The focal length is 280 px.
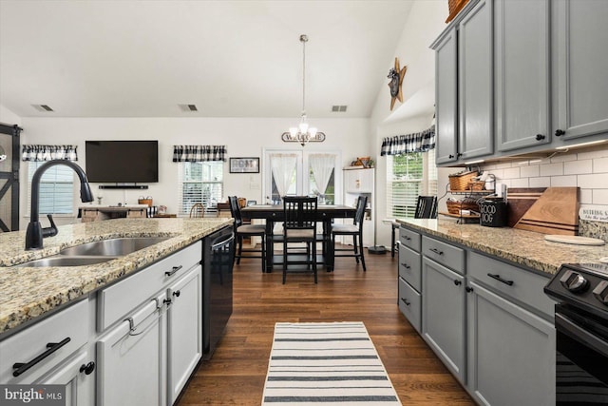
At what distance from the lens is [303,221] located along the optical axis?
3697mm

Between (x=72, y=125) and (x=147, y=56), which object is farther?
(x=72, y=125)

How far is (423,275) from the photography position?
1952mm

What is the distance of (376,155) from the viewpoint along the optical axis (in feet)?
17.9

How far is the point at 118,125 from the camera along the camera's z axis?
5945mm

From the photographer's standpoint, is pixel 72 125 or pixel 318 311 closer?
pixel 318 311

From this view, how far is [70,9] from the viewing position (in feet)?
12.6

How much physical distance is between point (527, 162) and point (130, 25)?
5.07 m

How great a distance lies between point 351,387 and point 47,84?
21.9 feet

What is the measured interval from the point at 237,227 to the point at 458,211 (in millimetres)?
3009

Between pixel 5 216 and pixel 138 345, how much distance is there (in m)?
6.96

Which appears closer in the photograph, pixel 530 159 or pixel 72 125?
pixel 530 159

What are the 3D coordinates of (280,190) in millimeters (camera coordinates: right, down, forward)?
(-491, -260, 5949)

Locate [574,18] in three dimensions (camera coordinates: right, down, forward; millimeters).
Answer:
(1124, -766, 1173)

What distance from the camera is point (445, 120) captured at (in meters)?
2.23

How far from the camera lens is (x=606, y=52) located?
1.06 metres

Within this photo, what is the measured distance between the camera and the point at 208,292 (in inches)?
67.4

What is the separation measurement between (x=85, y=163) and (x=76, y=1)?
10.5ft

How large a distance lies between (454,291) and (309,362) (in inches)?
39.5

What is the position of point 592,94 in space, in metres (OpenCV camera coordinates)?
(1.14, -0.43, 1.12)

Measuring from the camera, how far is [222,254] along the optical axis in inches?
79.1

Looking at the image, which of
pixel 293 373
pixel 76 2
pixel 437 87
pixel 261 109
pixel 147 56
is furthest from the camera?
pixel 261 109

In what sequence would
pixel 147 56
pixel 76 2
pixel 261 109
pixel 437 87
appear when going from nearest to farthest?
pixel 437 87, pixel 76 2, pixel 147 56, pixel 261 109
